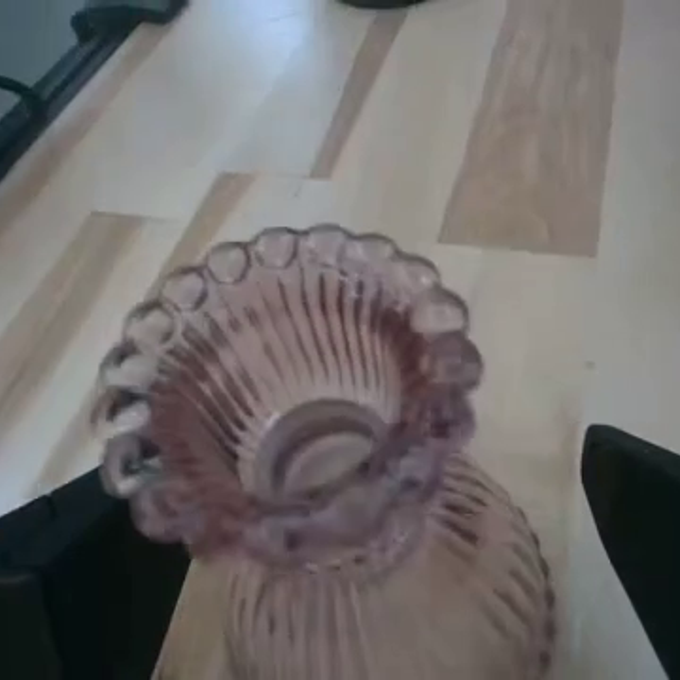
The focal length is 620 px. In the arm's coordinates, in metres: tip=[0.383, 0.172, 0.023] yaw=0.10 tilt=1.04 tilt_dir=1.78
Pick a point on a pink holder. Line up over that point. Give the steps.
Pink holder: at (301, 444)
Going straight down, the gripper lands at: (400, 446)
Error right in the image: about -0.010 m
Error up in the image: about -0.013 m
Image right, in the arm's axes = (cos(yaw), sin(yaw)) = (cos(0.10), sin(0.10)) = (0.995, 0.100)
Image up, in the arm's axes = (-sin(yaw), cos(yaw)) = (-0.100, 0.995)
Move = error right * image right + error up * image up = -0.010 * (0.995, 0.100) + (-0.013) * (-0.100, 0.995) = (-0.009, -0.014) m
Target = tip + move = (0.383, 0.172) + (-0.009, -0.014) = (0.374, 0.158) m
Length of the move = sqrt((-0.009)^2 + (-0.014)^2) = 0.017 m
Lined up to begin with (within 0.02 m)? 0.017 < 0.02, so yes
